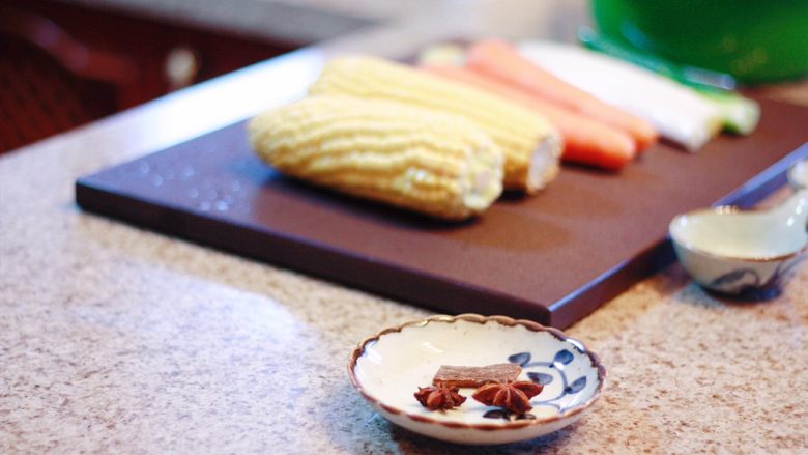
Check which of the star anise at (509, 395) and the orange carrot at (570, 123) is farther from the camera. The orange carrot.
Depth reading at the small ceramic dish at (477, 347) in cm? 72.7cm.
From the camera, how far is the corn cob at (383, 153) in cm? 86.2cm.
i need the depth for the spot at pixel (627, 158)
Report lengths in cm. 95.4cm.
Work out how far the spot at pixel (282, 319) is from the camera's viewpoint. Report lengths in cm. 79.5cm.
